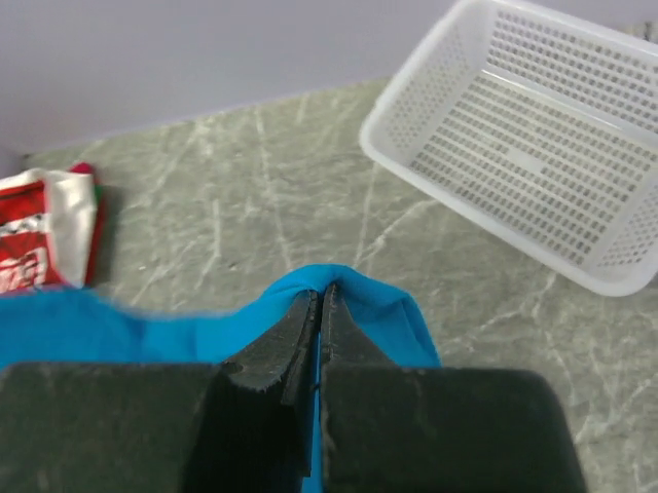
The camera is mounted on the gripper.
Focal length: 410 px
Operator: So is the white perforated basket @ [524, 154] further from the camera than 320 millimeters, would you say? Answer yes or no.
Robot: Yes.
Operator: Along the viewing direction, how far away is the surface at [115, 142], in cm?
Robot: Approximately 77.9 centimeters.
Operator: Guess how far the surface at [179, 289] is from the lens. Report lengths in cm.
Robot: Approximately 64.8 centimeters.
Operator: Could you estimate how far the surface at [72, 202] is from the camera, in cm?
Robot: Approximately 65.9 centimeters.
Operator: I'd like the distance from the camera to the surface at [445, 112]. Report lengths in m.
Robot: Approximately 0.583 meters.
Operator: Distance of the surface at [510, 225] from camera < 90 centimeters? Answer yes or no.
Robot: Yes.
